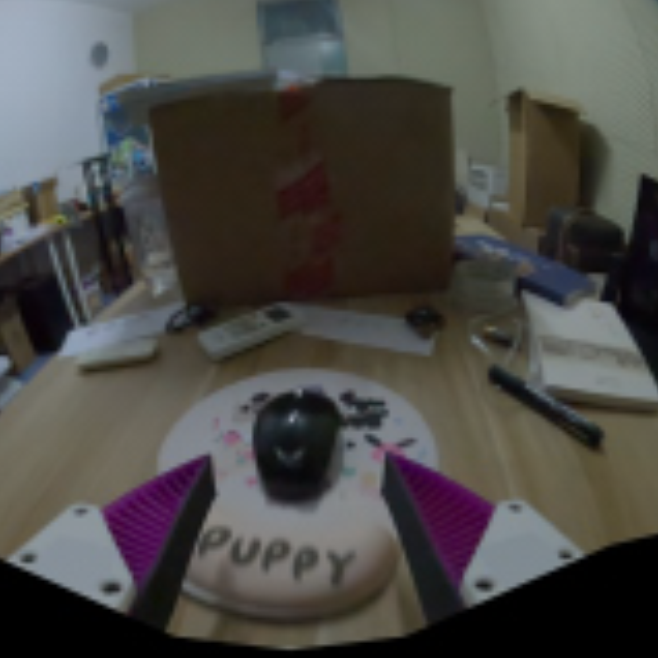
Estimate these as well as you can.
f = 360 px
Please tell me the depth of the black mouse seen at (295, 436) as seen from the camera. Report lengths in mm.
253 mm
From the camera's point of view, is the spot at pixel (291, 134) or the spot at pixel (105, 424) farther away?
the spot at pixel (291, 134)
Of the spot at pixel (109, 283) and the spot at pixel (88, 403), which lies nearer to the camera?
the spot at pixel (88, 403)
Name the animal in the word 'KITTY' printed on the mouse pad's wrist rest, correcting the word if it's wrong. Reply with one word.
Puppy
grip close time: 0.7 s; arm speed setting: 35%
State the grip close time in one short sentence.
The grip close time is 0.7 s.
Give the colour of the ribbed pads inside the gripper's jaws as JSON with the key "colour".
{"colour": "purple"}
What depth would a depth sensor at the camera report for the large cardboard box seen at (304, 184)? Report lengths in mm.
456 mm
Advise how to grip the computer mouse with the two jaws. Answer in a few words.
Gently, by its two sides.
